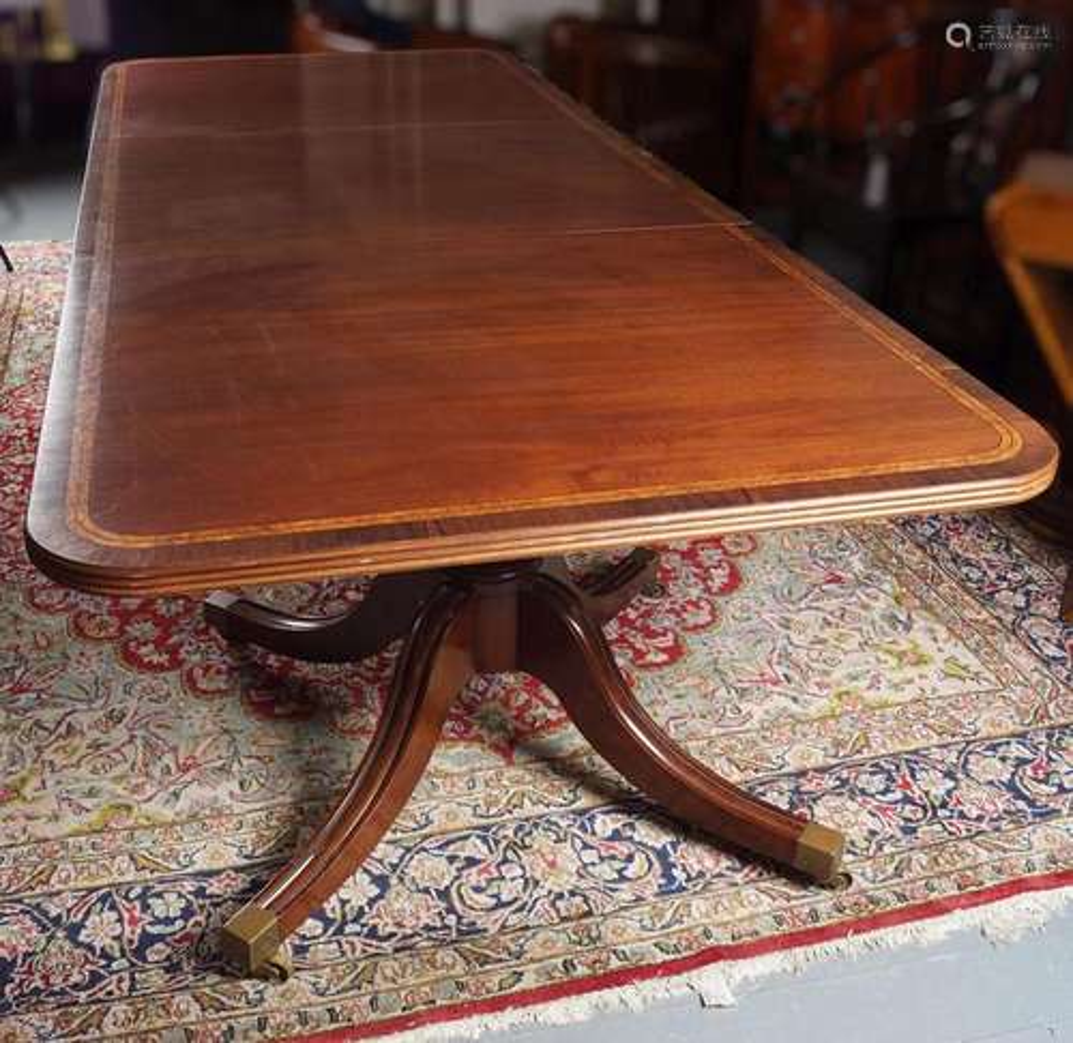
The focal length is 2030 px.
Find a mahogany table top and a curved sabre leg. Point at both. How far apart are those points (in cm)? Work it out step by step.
Mahogany table top: pixel (449, 344), depth: about 216.5 cm
Curved sabre leg: pixel (368, 786), depth: about 237.8 cm
Gap across the image: about 51.0 cm
Depth gap = 237.8 - 216.5 = 21.3 cm
Total distance = sqrt(gap across the image^2 + depth gap^2) = sqrt(51.0^2 + 21.3^2) = 55.3 cm
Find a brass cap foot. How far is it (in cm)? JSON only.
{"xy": [250, 938], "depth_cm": 223.7}
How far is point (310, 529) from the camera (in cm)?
183.0
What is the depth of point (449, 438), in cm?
196.7
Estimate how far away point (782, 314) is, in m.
2.263
